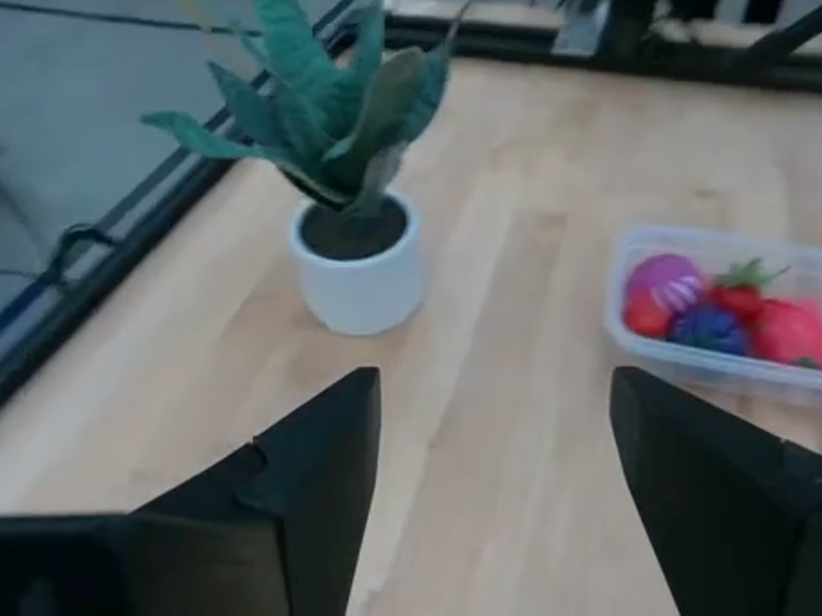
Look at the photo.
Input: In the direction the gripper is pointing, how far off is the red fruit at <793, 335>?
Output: The axial distance from the jaws to the red fruit at <793, 335> is 24.9 cm.
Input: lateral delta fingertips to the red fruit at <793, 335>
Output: Lining my fingers up with the red fruit at <793, 335> takes a sideways move of 21.3 cm to the right.
